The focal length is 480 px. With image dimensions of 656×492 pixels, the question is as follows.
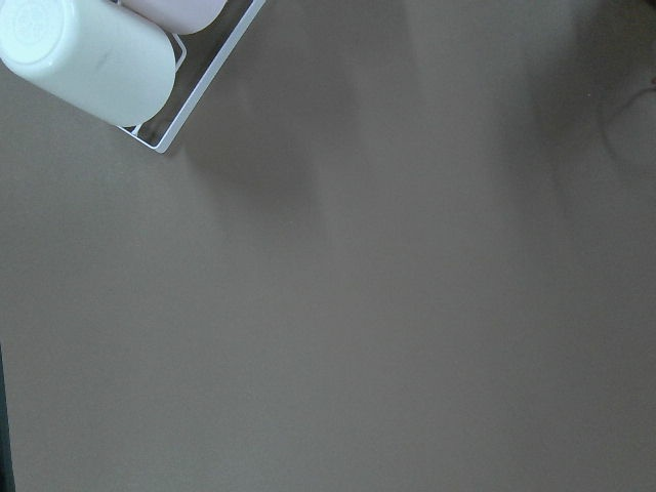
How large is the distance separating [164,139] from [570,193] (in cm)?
33.2

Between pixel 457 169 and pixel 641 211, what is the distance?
143 millimetres

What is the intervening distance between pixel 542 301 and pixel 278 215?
22.0 centimetres

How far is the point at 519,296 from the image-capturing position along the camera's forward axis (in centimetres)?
37.2

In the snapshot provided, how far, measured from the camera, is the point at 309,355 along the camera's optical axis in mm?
384

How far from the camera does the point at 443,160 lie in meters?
0.39

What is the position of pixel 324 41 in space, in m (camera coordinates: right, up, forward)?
(-0.003, 0.175, 0.402)

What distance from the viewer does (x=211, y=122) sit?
40.6cm

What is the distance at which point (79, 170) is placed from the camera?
41.4cm

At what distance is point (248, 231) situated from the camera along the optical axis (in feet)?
1.30

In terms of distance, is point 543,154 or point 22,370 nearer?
point 543,154

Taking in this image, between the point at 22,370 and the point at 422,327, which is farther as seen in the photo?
the point at 22,370

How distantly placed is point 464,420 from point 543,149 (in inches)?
8.76

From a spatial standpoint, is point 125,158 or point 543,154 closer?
point 543,154

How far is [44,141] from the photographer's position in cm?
41.8

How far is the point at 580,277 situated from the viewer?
369 millimetres

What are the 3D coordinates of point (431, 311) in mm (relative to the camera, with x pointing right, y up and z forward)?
(81, -49, 378)

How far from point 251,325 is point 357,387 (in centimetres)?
9.9

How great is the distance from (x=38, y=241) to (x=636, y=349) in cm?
49.5

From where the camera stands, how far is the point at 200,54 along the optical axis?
407mm

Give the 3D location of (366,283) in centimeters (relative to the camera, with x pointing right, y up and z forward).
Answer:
(3.1, -2.8, 38.4)
